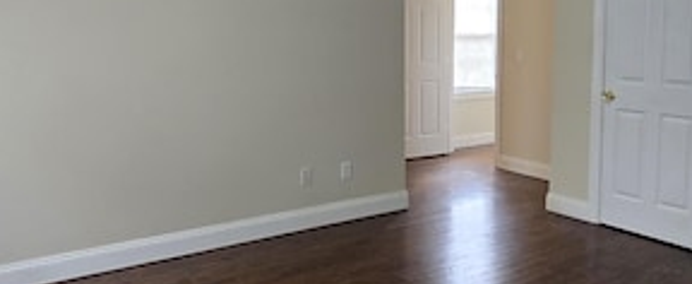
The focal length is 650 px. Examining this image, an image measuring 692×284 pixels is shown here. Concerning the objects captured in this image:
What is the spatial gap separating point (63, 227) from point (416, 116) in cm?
377

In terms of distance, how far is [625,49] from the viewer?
3945 millimetres

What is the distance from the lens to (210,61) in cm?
409

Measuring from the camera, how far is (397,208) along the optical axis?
4877 mm

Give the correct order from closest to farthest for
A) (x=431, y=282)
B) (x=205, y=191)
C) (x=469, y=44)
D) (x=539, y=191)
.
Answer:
(x=431, y=282)
(x=205, y=191)
(x=539, y=191)
(x=469, y=44)

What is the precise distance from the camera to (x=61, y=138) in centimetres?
377

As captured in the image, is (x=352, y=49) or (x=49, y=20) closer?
(x=49, y=20)

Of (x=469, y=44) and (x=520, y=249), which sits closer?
(x=520, y=249)

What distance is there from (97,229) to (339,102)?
1.61m

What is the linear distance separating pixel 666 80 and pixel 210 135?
282 cm

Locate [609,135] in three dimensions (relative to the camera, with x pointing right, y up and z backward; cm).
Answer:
(179, 3, -415)

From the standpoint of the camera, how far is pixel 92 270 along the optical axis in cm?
392

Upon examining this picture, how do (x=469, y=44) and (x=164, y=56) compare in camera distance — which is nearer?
(x=164, y=56)

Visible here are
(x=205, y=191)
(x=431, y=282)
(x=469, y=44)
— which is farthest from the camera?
(x=469, y=44)

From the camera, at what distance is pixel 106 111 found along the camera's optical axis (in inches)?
152

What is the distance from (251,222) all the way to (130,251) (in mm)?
685

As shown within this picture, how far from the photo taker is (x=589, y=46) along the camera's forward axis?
421 cm

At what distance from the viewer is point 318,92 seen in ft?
14.7

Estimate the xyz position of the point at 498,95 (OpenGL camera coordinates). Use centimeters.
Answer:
(150, 46, -616)

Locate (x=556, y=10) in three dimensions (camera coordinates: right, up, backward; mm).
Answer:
(1520, 948, -4437)

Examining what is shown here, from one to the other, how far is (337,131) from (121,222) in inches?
55.3

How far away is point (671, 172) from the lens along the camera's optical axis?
3742mm

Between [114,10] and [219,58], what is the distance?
61cm
